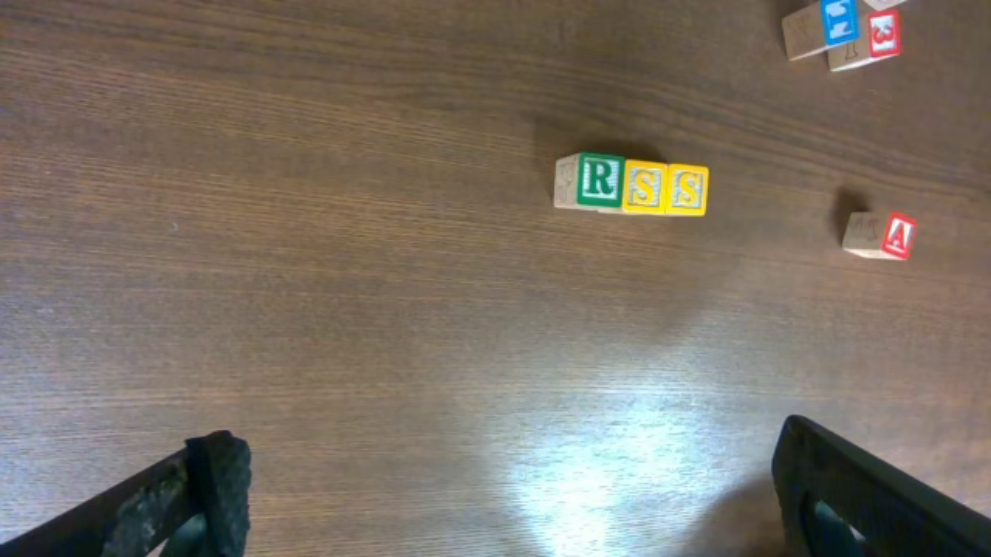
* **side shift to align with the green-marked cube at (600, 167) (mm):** right 59
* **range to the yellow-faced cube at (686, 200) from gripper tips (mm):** 258
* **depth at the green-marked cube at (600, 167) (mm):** 289
